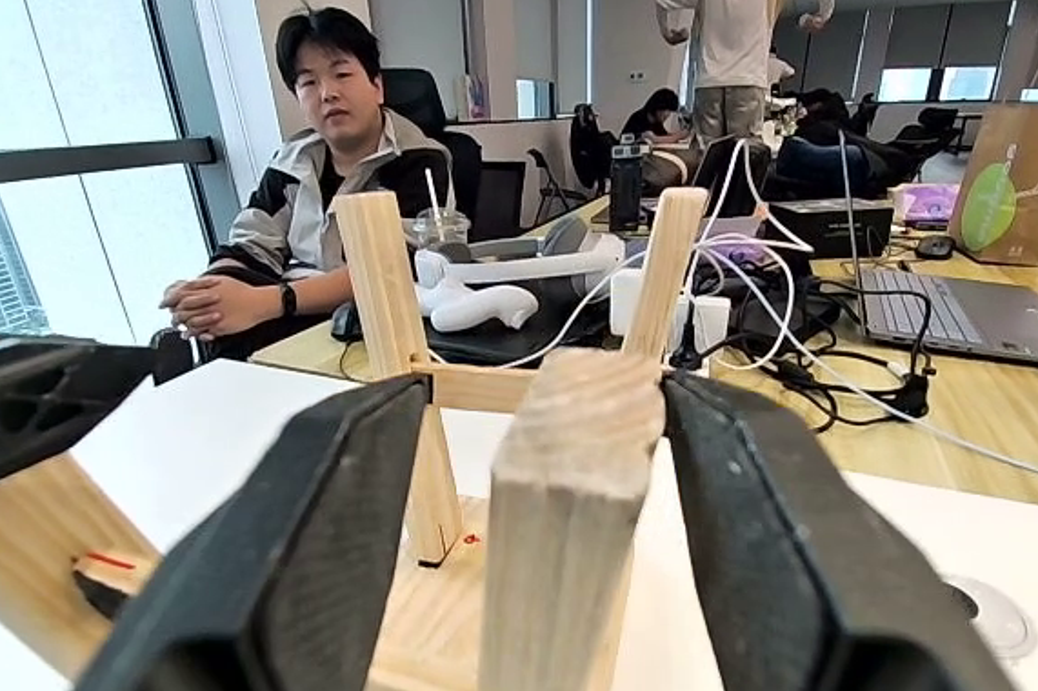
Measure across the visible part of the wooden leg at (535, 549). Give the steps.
Real span ≈ 2.3 cm
Opposite edges: (489, 538), (621, 572)
Span in the image = √((621 - 489)² + (572 - 538)²) = 136 px
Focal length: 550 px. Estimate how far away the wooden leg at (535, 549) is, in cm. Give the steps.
Distance = focal length · real span / span in the image = 550 · 2.3 / 136 = 9.3 cm
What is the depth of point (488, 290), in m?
0.680
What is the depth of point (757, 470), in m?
0.066
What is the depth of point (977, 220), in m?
1.047
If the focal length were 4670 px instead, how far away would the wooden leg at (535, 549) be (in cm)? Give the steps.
Distance = focal length · real span / span in the image = 4670 · 2.3 / 136 = 79.0 cm
